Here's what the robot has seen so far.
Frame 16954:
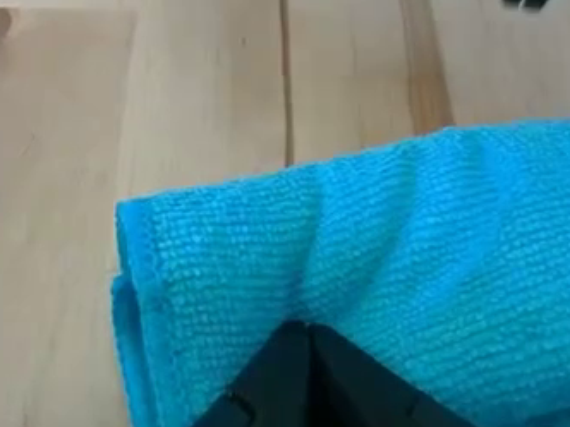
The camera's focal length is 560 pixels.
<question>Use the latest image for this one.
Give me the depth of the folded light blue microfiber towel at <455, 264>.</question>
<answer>The folded light blue microfiber towel at <455, 264> sits about 0.103 m away.</answer>
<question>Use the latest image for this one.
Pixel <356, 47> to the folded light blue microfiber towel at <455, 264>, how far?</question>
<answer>My estimate is 0.080 m.</answer>
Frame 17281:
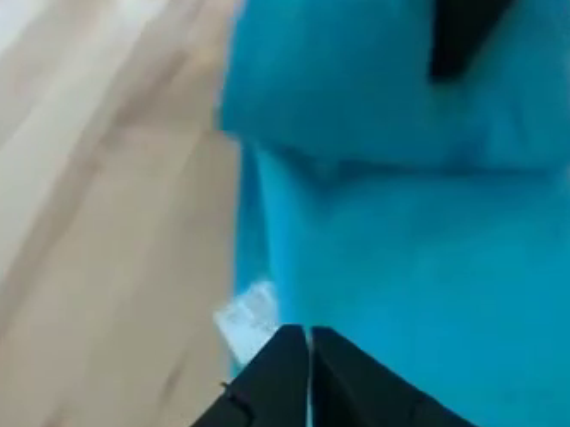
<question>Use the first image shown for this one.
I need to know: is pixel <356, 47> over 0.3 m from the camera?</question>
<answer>no</answer>
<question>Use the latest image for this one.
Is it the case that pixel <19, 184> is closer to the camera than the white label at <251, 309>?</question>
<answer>no</answer>
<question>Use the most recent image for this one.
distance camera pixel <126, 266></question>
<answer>Its depth is about 0.187 m.</answer>
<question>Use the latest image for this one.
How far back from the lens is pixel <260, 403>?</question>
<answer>Looks like 0.070 m.</answer>
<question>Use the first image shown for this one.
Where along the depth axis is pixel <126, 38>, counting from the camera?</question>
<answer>About 0.153 m.</answer>
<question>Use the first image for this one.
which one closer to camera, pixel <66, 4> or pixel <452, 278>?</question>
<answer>Pixel <452, 278> is closest.</answer>
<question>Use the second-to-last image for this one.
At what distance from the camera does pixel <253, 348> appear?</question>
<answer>0.097 m, roughly.</answer>
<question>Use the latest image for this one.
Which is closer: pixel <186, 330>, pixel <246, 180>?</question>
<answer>It looks like pixel <186, 330> is nearer.</answer>
